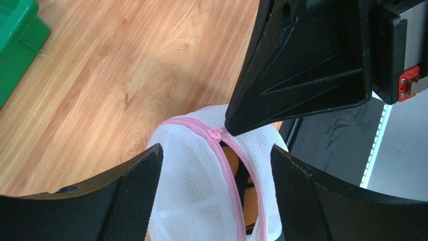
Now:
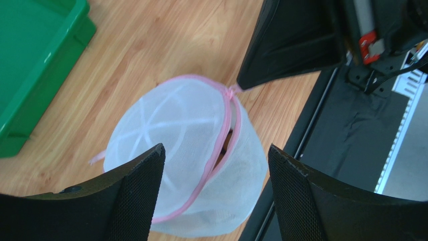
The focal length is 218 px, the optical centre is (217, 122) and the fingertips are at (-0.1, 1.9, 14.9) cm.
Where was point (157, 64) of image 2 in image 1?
[126, 72]
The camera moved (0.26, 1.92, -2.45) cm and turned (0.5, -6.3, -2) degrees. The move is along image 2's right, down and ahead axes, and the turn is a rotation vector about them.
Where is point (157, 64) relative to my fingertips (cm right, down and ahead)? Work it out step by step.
Match in image 1: (126, 72)
Lens distortion: small
With the camera's turn undone = (126, 72) rotated by (-0.5, 6.3, 2) degrees = (155, 73)
Shift in y = 73 − 64 = 9 px, too small to triangulate
Depth by eye ≈ 32.4 cm
Right of the camera = (x − centre x) × depth ÷ focal length = (157 − 217) × 32.4 ÷ 218 = -8.9 cm
Down from the camera = (y − centre y) × depth ÷ focal length = (64 − 122) × 32.4 ÷ 218 = -8.6 cm
Offset = (right, down, depth) − fingertips = (-8.9, -8.6, 32.4) − (-0.1, 1.9, 14.9) = (-8.8, -10.5, 17.5) cm
Between the fingers? no
